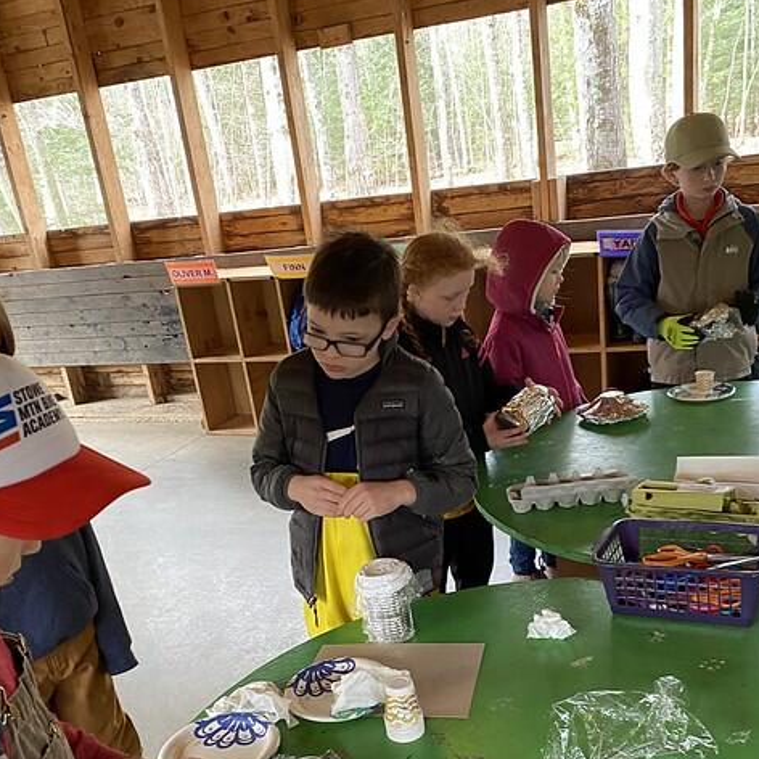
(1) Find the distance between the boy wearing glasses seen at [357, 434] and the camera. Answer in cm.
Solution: 203.2 cm
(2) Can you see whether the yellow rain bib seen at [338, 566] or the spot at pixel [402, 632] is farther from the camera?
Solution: the yellow rain bib seen at [338, 566]
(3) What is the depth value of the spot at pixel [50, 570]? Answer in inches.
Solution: 70.7 in
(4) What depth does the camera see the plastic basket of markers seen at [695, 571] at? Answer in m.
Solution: 1.586 m
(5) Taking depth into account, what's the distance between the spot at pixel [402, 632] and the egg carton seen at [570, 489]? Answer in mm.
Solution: 550 mm
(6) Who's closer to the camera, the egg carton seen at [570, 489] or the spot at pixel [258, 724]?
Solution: the spot at pixel [258, 724]
